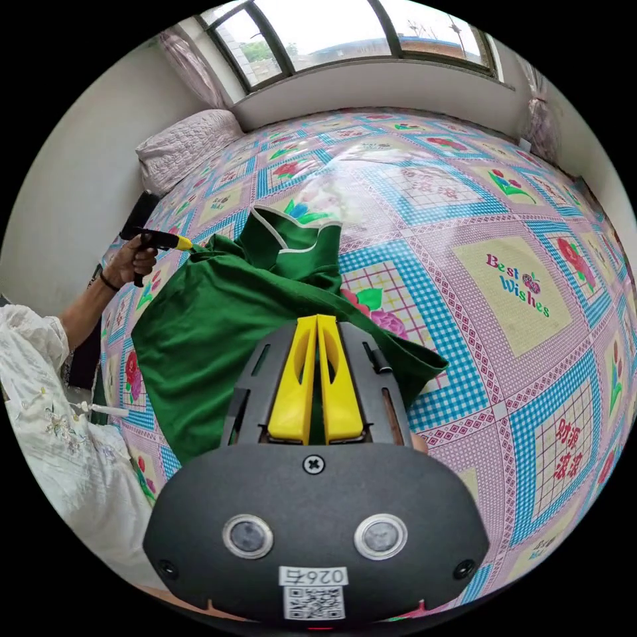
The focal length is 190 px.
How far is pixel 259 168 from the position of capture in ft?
1.74

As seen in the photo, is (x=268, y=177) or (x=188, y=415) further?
(x=268, y=177)

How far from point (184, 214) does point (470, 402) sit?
1014 millimetres

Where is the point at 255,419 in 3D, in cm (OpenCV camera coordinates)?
(-2.4, 3.6, 6.2)

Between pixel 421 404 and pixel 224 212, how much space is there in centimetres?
62.9

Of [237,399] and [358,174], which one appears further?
[358,174]

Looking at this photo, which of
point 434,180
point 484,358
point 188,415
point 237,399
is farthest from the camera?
point 434,180

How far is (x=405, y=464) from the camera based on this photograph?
0.04 metres

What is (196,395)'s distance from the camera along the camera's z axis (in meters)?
0.23

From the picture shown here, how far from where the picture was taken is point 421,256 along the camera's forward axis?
233 millimetres

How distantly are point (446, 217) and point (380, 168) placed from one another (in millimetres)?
222

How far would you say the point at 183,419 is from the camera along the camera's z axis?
0.22 meters

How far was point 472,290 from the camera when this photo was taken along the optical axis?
193mm

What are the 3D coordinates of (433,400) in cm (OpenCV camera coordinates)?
(12.0, 8.1, 16.6)

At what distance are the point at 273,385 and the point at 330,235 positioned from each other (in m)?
0.22

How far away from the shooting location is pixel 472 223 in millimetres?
226

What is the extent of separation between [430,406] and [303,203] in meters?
0.42

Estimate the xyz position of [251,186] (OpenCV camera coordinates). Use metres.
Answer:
(-0.217, -0.427, 0.474)

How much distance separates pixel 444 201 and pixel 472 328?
0.25 m

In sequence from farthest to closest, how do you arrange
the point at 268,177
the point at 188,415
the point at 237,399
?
the point at 268,177 > the point at 188,415 > the point at 237,399

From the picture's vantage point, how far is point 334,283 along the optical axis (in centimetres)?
22.7

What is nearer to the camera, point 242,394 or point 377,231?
point 242,394

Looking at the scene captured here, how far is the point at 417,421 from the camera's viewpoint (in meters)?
0.16
